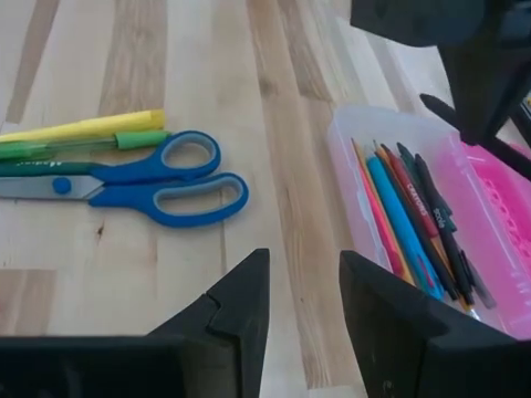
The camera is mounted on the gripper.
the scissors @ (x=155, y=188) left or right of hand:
Left
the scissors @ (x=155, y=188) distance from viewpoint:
23.4 cm
